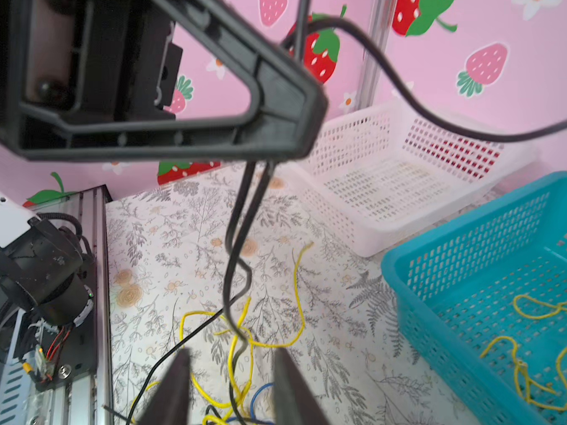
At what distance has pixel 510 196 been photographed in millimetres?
426

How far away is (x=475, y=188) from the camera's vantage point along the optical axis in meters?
0.434

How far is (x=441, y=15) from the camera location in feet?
2.065

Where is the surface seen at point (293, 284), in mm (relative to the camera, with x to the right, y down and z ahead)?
(10, 100, 437)

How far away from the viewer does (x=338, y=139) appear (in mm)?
607

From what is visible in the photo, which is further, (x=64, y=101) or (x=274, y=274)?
(x=274, y=274)

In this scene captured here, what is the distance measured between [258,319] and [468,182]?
0.465m

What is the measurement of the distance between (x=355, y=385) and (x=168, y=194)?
1.512 ft

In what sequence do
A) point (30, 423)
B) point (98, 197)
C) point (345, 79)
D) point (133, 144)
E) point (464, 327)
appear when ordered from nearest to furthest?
1. point (133, 144)
2. point (30, 423)
3. point (464, 327)
4. point (98, 197)
5. point (345, 79)

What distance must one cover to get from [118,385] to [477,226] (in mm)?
481

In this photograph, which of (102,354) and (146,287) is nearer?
(102,354)

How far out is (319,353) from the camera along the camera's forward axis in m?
0.367

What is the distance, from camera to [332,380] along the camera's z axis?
347 mm

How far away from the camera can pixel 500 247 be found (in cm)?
45.5

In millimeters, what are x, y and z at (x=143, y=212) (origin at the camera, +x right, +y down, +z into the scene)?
(-288, 1, 537)

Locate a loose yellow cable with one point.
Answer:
[565, 352]

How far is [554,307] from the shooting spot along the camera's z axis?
426 mm

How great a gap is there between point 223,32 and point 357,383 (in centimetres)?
37.3
